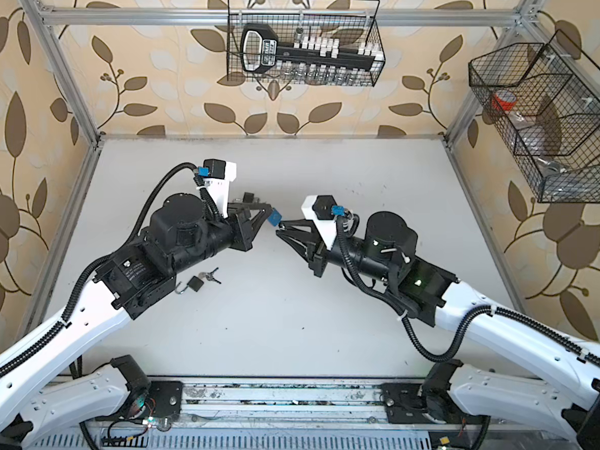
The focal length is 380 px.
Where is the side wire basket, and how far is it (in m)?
(570, 149), 0.759 m
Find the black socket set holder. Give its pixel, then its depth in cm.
(261, 49), 85.8 cm
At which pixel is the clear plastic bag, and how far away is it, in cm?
(560, 182), 64.8 cm
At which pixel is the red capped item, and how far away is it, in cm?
(504, 99), 89.5 cm
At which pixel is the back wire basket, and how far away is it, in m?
(271, 41), 0.840 m
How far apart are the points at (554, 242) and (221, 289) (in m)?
0.776
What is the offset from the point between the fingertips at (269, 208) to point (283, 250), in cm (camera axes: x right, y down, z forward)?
2.6, 7.7, 2.0
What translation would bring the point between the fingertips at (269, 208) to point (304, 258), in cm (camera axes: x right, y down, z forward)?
6.2, 8.7, 0.1
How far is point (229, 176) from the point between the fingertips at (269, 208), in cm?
10.8
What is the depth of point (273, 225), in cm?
66.7
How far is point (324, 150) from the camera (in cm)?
121.8
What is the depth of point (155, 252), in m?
0.516
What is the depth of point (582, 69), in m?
0.781
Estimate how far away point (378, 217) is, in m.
0.566
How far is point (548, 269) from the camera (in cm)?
87.1
